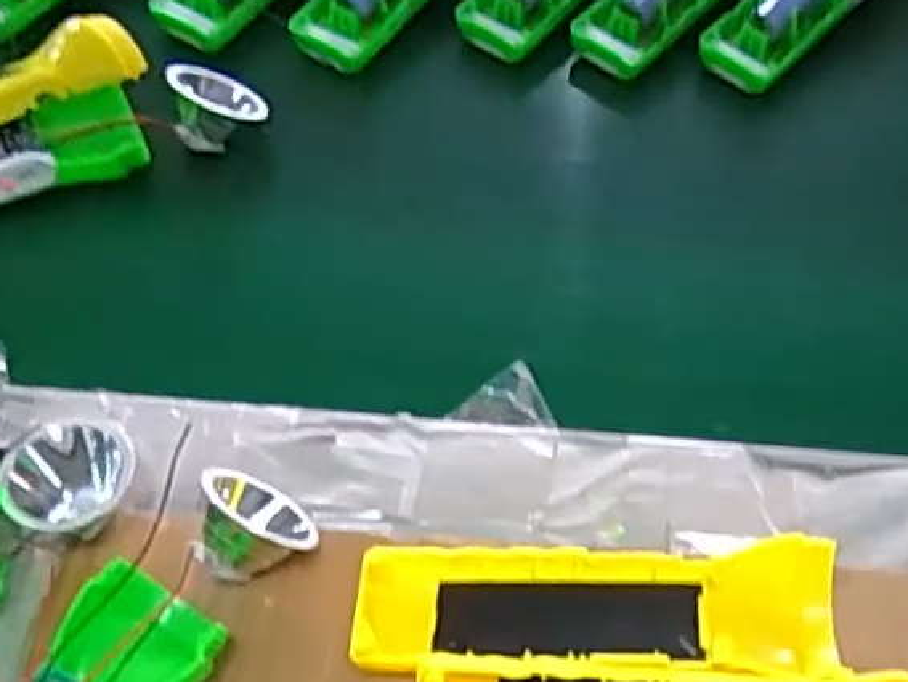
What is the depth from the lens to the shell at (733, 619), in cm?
37.2
